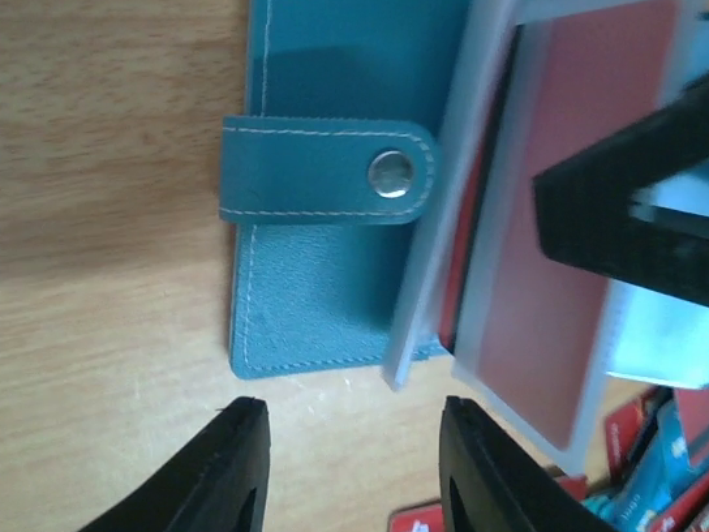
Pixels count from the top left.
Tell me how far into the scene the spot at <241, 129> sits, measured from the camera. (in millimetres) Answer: about 91 mm
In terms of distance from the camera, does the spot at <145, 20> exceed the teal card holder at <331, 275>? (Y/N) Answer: N
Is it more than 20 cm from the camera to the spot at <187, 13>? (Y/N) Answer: N
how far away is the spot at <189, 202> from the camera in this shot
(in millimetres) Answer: about 115 mm
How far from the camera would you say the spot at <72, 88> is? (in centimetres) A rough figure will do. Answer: about 10 cm
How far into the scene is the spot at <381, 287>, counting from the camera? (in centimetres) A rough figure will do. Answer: about 14 cm
